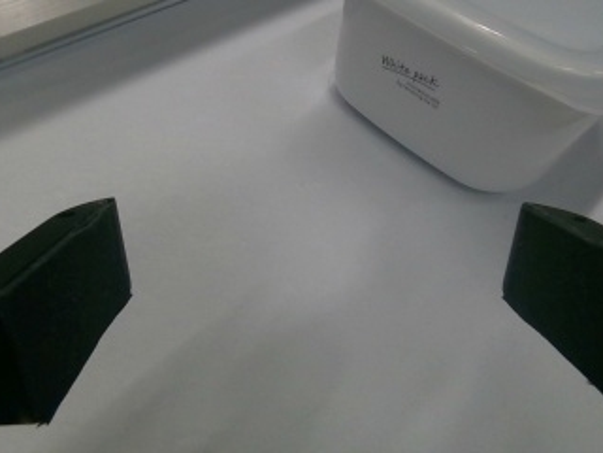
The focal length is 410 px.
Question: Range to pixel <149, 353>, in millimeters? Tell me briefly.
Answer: The camera is separated from pixel <149, 353> by 125 millimeters.

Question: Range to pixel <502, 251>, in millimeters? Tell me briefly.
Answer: The camera is separated from pixel <502, 251> by 159 millimeters.

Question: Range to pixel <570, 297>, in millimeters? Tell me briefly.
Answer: The camera is separated from pixel <570, 297> by 78 millimeters.

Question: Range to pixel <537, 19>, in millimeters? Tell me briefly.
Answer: The camera is separated from pixel <537, 19> by 134 millimeters.

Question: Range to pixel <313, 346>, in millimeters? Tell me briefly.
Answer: The camera is separated from pixel <313, 346> by 132 millimeters.

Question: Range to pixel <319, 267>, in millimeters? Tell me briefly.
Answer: The camera is separated from pixel <319, 267> by 148 millimeters.

